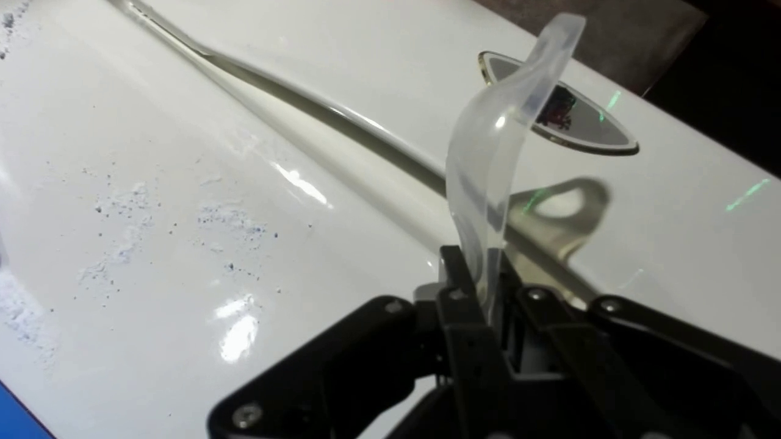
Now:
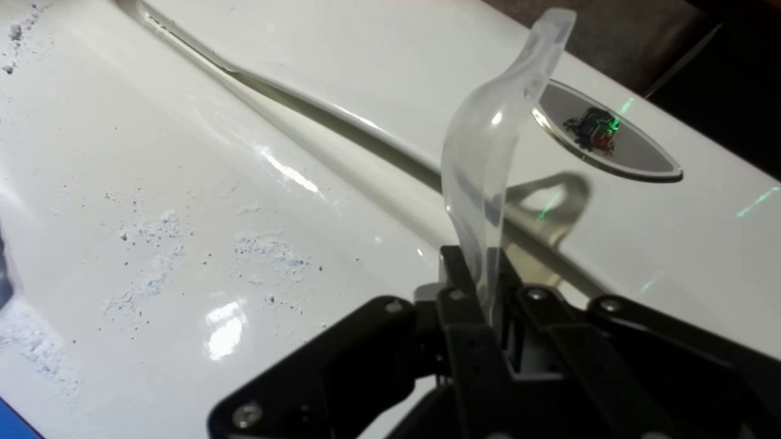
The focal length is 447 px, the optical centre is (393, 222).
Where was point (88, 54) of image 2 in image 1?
[72, 39]
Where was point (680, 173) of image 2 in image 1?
[635, 146]
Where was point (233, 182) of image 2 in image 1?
[198, 154]
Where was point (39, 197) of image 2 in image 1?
[24, 173]
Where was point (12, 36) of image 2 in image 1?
[5, 24]
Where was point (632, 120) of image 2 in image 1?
[590, 96]
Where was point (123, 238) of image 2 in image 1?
[98, 210]
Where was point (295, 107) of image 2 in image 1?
[262, 86]
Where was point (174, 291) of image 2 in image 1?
[142, 260]
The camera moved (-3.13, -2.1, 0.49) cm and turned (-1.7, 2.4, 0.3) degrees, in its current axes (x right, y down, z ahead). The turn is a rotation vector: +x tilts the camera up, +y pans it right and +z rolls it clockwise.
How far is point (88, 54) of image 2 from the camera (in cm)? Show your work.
Match in image 1: (72, 39)
Lens distortion: small
Corrected for the turn = (72, 39) rotated by (1.7, -2.4, -0.3) degrees = (37, 19)
Parallax in x = 37 - 88 = -51 px
Pixels from centre = 37 - 393 = -356 px
Depth = (focal length × move right - pixels from centre × move ahead) / parallax = (447 × (-3.13) - (-356) × 0.49) / (-51) = (-1399.11 - (-174.44)) / (-51) = -1224.67 / (-51) = 24.0 cm
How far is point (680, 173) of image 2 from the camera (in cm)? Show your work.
Match in image 1: (635, 146)
Lens distortion: small
Corrected for the turn = (635, 146) rotated by (1.7, -2.4, -0.3) degrees = (612, 133)
Parallax in x = 612 - 680 = -68 px
Pixels from centre = 612 - 393 = 219 px
Depth = (focal length × move right - pixels from centre × move ahead) / parallax = (447 × (-3.13) - 219 × 0.49) / (-68) = (-1399.11 - 107.31) / (-68) = -1506.42 / (-68) = 22.2 cm
